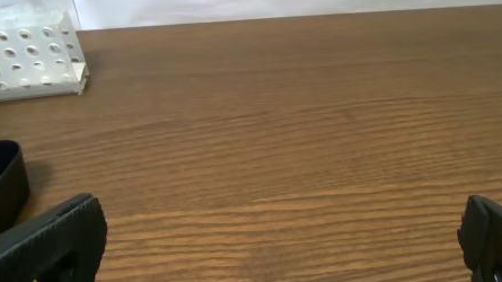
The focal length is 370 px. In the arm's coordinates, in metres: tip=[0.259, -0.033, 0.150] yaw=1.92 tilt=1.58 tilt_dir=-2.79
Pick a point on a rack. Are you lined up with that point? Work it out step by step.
Rack: pixel (0, 61)
Where the gripper would land, going straight down: below the image
Offset right in the image ~ -0.323 m
Offset up in the image ~ 0.264 m
Image right, in the arm's axes = (cos(yaw), sin(yaw)) = (cos(1.92), sin(1.92)) = (-0.342, 0.940)
Image up, in the arm's axes = (-sin(yaw), cos(yaw)) = (-0.940, -0.342)
Move = offset right * image right + offset up * image up = -0.323 * (-0.342, 0.940) + 0.264 * (-0.940, -0.342) = (-0.138, -0.394) m
Goal = tip + move = (0.259, -0.033) + (-0.138, -0.394) = (0.121, -0.427) m
Distance to move = sqrt((-0.138)**2 + (-0.394)**2) = 0.417 m
Lined up (within 0.02 m)? 0.417 >= 0.02, so no
